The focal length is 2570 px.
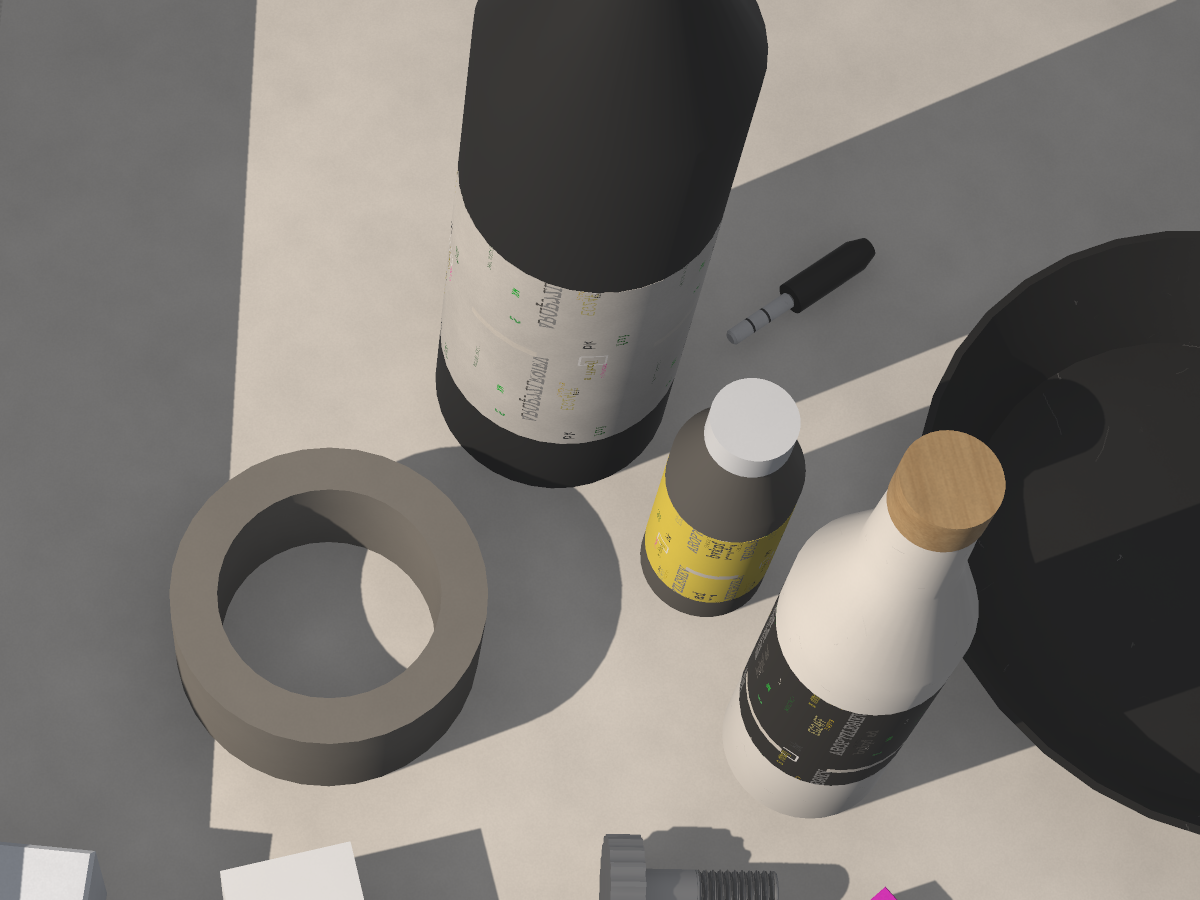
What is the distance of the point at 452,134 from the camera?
3.312 feet

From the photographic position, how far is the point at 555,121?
0.736m

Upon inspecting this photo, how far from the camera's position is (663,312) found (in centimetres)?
84.1

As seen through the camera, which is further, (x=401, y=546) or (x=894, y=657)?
(x=401, y=546)

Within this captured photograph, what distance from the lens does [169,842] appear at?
34.71 inches

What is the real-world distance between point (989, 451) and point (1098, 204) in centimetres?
33.8

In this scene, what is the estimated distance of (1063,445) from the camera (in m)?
0.977

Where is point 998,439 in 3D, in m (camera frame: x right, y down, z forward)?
(0.151, -0.004, 0.975)

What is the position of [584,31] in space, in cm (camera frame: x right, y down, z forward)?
(-0.4, -11.7, 71.8)

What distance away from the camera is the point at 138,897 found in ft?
2.864

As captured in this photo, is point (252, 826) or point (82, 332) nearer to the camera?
point (252, 826)

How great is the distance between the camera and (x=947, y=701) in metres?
0.933

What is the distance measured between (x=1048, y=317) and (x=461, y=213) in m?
0.259

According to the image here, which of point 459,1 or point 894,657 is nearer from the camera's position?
point 894,657

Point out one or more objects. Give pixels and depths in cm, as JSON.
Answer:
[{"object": "plug", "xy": [809, 286], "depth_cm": 98.4}, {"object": "bottle", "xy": [864, 634], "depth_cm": 76.9}]

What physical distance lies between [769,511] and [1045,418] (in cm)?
17.0

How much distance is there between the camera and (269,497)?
886 mm

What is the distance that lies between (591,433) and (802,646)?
0.152 meters
